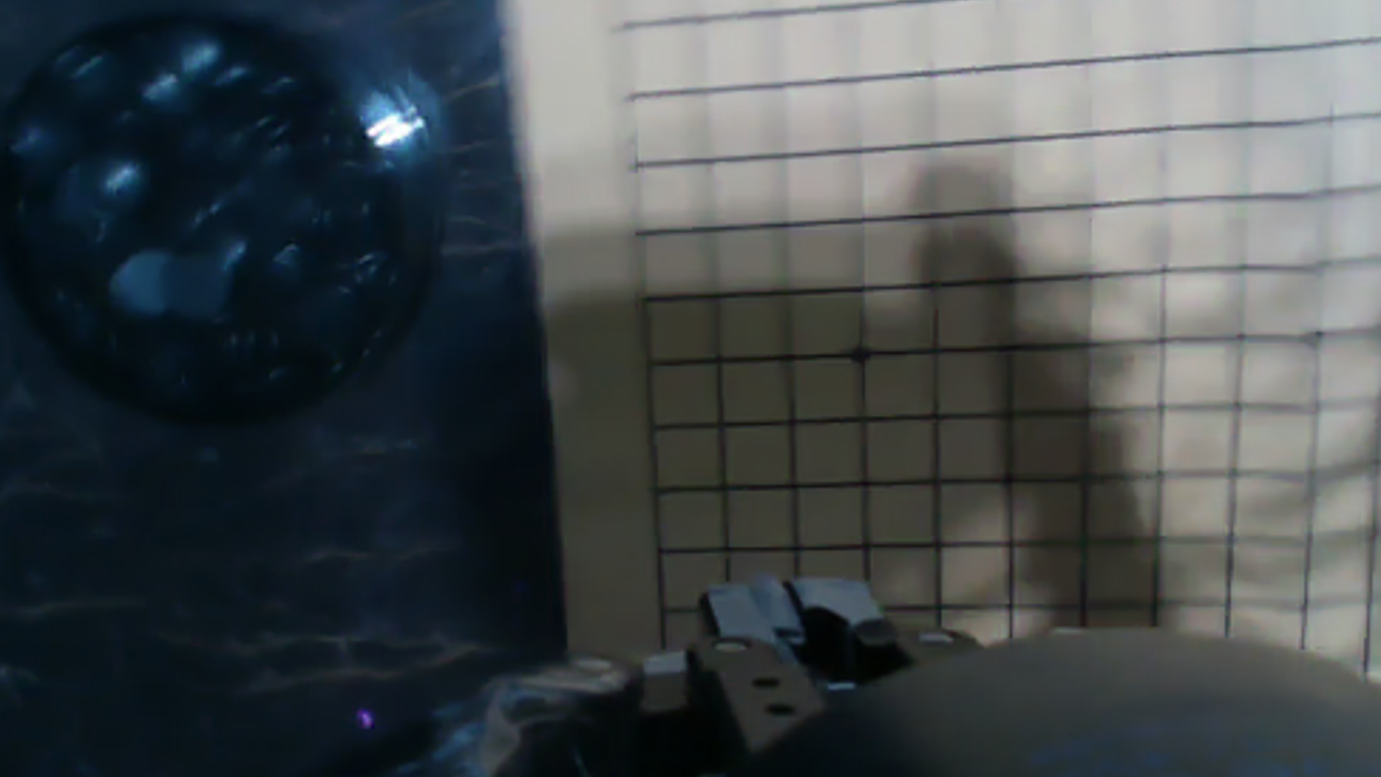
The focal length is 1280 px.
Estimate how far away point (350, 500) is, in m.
0.455
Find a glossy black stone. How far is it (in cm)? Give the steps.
Location: (219, 177)
Edge pixels: (215, 21), (215, 418)
Size in the image = 418 - 21 = 397 px
True size: about 12.0 cm
Depth = focal length * true size / size in the image = 1280 * 12.0 / 397 = 38.7 cm
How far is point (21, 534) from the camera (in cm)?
46.8
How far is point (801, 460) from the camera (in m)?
0.438
